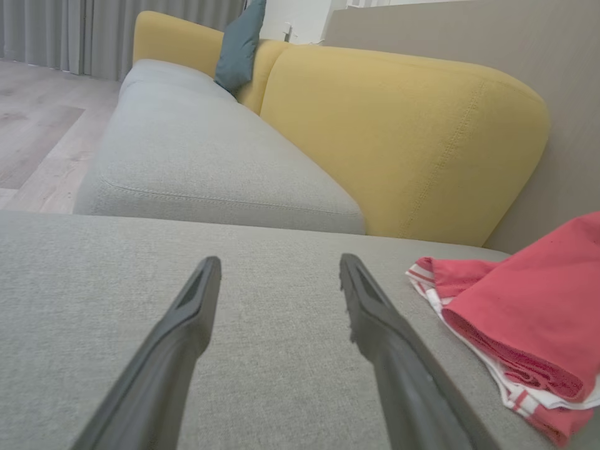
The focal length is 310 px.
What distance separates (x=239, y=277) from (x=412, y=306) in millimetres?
175

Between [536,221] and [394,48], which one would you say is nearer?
[536,221]

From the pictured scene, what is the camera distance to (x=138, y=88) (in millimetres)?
1099

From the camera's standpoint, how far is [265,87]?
1.502m

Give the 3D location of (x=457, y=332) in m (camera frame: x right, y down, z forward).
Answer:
(0.145, 0.100, 0.285)

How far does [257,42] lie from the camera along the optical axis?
5.288 feet

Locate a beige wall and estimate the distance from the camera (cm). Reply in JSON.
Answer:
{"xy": [597, 82], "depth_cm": 65.1}

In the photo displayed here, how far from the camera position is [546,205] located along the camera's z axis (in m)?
0.717

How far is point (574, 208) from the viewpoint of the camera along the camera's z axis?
67.2cm

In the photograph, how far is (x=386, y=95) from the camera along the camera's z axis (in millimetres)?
747

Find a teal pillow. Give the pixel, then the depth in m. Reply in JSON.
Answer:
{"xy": [241, 43], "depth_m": 1.621}

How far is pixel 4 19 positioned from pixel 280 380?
3827mm

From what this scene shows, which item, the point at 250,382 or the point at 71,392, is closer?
the point at 71,392

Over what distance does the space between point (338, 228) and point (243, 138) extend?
0.358 meters

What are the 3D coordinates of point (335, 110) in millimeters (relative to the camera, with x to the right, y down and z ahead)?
(104, -336, 920)

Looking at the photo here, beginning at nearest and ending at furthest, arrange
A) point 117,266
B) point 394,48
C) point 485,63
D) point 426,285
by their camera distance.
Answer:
1. point 117,266
2. point 426,285
3. point 485,63
4. point 394,48

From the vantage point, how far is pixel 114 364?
0.165 meters

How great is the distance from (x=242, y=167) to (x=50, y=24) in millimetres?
3289

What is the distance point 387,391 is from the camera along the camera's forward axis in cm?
7.0

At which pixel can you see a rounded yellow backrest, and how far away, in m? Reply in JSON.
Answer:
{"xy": [397, 130], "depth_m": 0.699}
